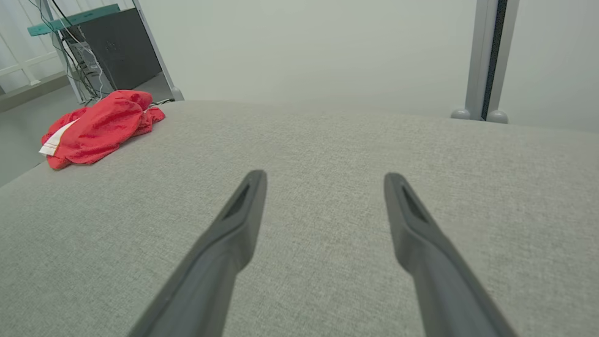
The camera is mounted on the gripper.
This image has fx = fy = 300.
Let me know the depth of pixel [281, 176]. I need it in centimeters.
30.5 centimeters
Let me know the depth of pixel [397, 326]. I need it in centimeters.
16.7 centimeters
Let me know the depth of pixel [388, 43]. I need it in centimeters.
60.6 centimeters
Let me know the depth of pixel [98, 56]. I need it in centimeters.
181.2 centimeters
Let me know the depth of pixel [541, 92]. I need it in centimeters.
50.4 centimeters
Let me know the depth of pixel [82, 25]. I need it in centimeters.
171.5 centimeters
